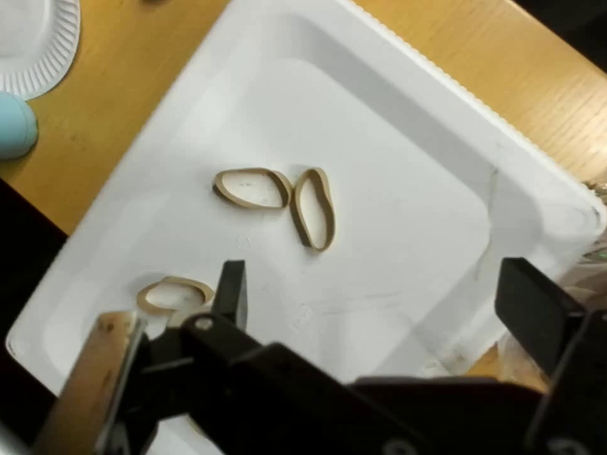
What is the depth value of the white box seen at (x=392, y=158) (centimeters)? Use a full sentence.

The z-distance from the camera to the white box seen at (x=392, y=158) is 29.6 centimeters.

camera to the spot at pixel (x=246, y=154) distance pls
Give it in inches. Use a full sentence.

From the lens, the spot at pixel (x=246, y=154) is about 12.1 inches away.

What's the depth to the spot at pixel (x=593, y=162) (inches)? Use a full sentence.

The spot at pixel (x=593, y=162) has a depth from the camera of 16.8 inches.

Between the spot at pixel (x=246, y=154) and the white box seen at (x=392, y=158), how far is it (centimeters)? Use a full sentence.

Taking depth into account, the white box seen at (x=392, y=158) and the spot at pixel (x=246, y=154) are 9.6 centimeters apart.

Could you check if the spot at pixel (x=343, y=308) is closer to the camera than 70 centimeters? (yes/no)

Yes.

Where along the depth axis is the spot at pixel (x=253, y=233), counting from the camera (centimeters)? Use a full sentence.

The depth of the spot at pixel (x=253, y=233) is 31.5 centimeters.

